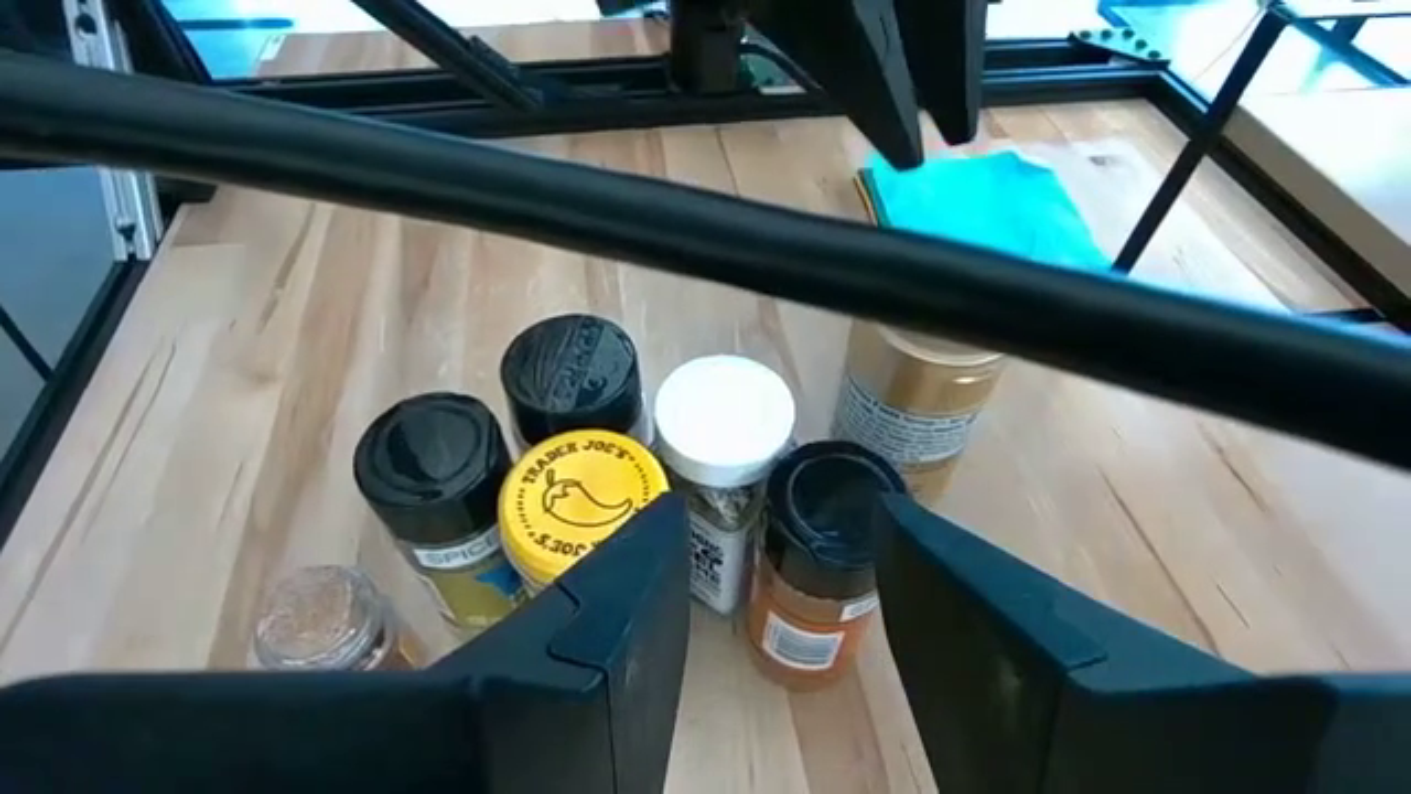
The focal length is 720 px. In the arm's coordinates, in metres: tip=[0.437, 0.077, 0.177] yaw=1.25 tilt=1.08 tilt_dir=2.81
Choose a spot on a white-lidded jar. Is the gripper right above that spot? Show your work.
White-lidded jar: at (726, 420)
Where the gripper would land: below the image
Offset right in the image ≈ -0.007 m
Offset up in the image ≈ 0.084 m
Image right, in the arm's axes = (cos(yaw), sin(yaw)) = (cos(1.25), sin(1.25)) = (0.315, 0.949)
Image up, in the arm's axes = (-sin(yaw), cos(yaw)) = (-0.949, 0.315)
Move = offset right × image right + offset up × image up = -0.007 × (0.315, 0.949) + 0.084 × (-0.949, 0.315) = (-0.082, 0.020) m
Target = tip + move = (0.437, 0.077) + (-0.082, 0.020) = (0.355, 0.097) m
Length of the move = √((-0.082)² + 0.020²) = 0.084 m
Lined up (within 0.02 m)? 0.084 ≥ 0.02, so no
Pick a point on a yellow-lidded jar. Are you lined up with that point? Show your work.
Yellow-lidded jar: at (583, 503)
Where the gripper would land: below the image
Offset right in the image ≈ -0.047 m
Offset up in the image ≈ 0.053 m
Image right, in the arm's axes = (cos(yaw), sin(yaw)) = (cos(1.25), sin(1.25)) = (0.315, 0.949)
Image up, in the arm's axes = (-sin(yaw), cos(yaw)) = (-0.949, 0.315)
Move = offset right × image right + offset up × image up = -0.047 × (0.315, 0.949) + 0.053 × (-0.949, 0.315) = (-0.065, -0.028) m
Target = tip + move = (0.437, 0.077) + (-0.065, -0.028) = (0.372, 0.049) m
Length of the move = √((-0.065)² + (-0.028)²) = 0.071 m
Lined up (within 0.02 m)? 0.071 ≥ 0.02, so no
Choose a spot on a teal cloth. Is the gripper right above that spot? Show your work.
Teal cloth: at (982, 199)
Where the gripper would land: below the image
Offset right in the image ≈ 0.163 m
Offset up in the image ≈ 0.344 m
Image right, in the arm's axes = (cos(yaw), sin(yaw)) = (cos(1.25), sin(1.25)) = (0.315, 0.949)
Image up, in the arm's axes = (-sin(yaw), cos(yaw)) = (-0.949, 0.315)
Move = offset right × image right + offset up × image up = 0.163 × (0.315, 0.949) + 0.344 × (-0.949, 0.315) = (-0.275, 0.263) m
Target = tip + move = (0.437, 0.077) + (-0.275, 0.263) = (0.162, 0.340) m
Length of the move = √((-0.275)² + 0.263²) = 0.381 m
Lined up (within 0.02 m)? 0.381 ≥ 0.02, so no
